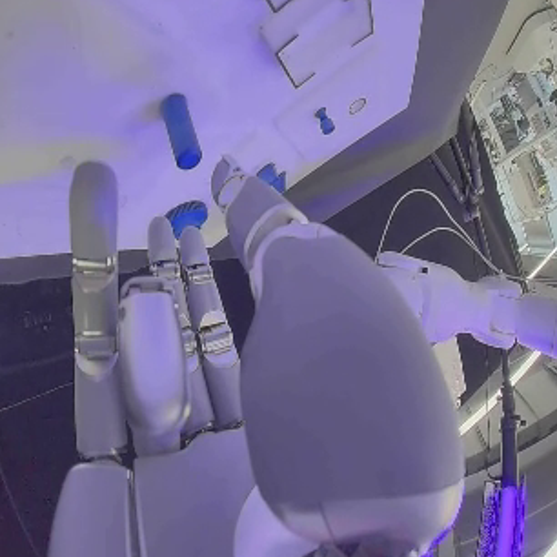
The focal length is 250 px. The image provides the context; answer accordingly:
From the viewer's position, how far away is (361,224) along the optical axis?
724 millimetres

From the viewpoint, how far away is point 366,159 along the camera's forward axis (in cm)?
42.9

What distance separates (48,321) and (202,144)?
70.9 centimetres

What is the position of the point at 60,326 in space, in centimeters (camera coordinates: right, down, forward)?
(-64.2, 11.5, 54.5)

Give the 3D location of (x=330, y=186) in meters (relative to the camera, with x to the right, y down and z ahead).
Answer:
(0.106, -0.148, 0.479)

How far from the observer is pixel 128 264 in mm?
315

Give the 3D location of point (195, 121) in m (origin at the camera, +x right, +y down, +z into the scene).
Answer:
(-0.061, -0.095, 0.163)

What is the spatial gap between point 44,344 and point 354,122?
0.848m

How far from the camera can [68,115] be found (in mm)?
97

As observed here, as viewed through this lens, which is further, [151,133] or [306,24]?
[151,133]

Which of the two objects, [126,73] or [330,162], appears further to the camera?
[330,162]

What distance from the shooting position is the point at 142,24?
85 mm

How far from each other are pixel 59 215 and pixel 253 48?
0.188 metres

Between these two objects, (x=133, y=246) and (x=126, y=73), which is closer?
(x=126, y=73)

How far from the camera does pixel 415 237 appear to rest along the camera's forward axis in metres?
0.690

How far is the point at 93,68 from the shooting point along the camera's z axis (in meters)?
0.087

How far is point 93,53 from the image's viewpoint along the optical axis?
8.0 centimetres

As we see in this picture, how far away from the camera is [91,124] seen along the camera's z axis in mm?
113

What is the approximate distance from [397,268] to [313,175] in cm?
17.6

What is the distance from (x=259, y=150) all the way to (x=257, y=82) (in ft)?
0.265

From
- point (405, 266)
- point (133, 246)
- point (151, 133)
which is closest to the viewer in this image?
point (151, 133)

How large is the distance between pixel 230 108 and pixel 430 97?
322mm

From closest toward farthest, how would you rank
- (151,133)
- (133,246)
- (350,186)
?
(151,133), (133,246), (350,186)
